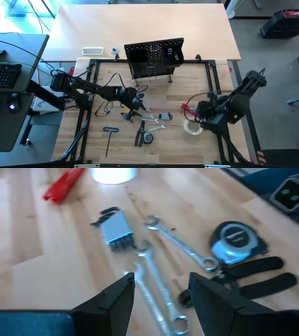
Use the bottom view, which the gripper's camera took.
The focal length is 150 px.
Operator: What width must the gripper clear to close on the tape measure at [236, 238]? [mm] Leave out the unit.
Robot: 66
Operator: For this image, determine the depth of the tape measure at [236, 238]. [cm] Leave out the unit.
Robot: 20.8
